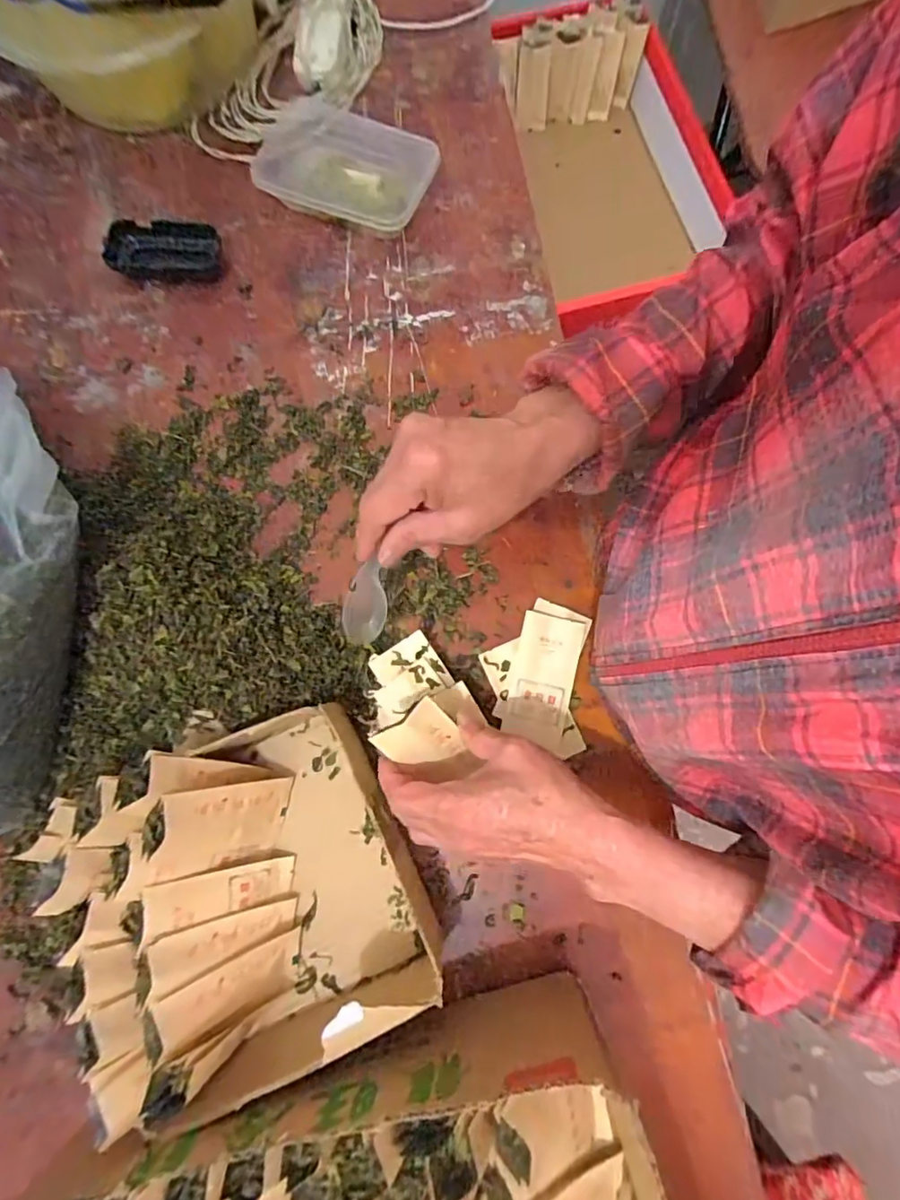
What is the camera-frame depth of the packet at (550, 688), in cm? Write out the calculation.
Edges: (560, 606), (534, 744)
True size across the view: about 12.1 cm
Size in the image = sqrt((560 - 534)^2 + (744 - 606)^2) = 140 px
Focal length: about 550 px
Depth = focal length * true size / size in the image = 550 * 12.1 / 140 = 47.5 cm
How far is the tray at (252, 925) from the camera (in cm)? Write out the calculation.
Edges: (71, 1018), (433, 908)
True size across the view: about 27.8 cm
Size in the image = sqrt((433 - 71)^2 + (1018 - 908)^2) = 378 px
Depth = focal length * true size / size in the image = 550 * 27.8 / 378 = 40.4 cm
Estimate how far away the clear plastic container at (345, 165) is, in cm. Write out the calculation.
Edges: (263, 137), (424, 197)
True size across the view: about 17.7 cm
Size in the image = sqrt((424 - 263)^2 + (197 - 137)^2) = 172 px
Depth = focal length * true size / size in the image = 550 * 17.7 / 172 = 56.6 cm
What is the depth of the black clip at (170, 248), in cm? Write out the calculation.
Edges: (102, 248), (224, 256)
True size across the view: about 12.3 cm
Size in the image = sqrt((224 - 102)^2 + (256 - 248)^2) = 122 px
Depth = focal length * true size / size in the image = 550 * 12.3 / 122 = 55.5 cm
